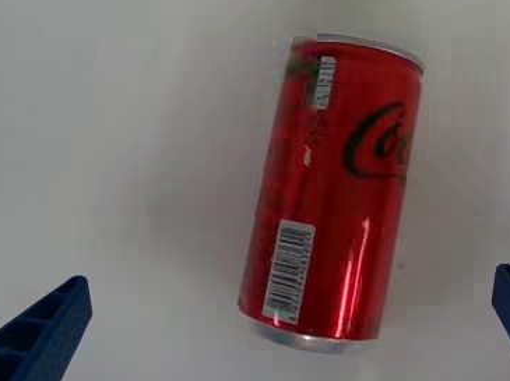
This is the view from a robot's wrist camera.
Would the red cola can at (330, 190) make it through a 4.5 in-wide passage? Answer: Yep.
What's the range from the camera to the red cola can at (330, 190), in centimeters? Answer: Looks like 18.0 cm.
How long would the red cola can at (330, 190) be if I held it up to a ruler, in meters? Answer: Looks like 0.105 m.
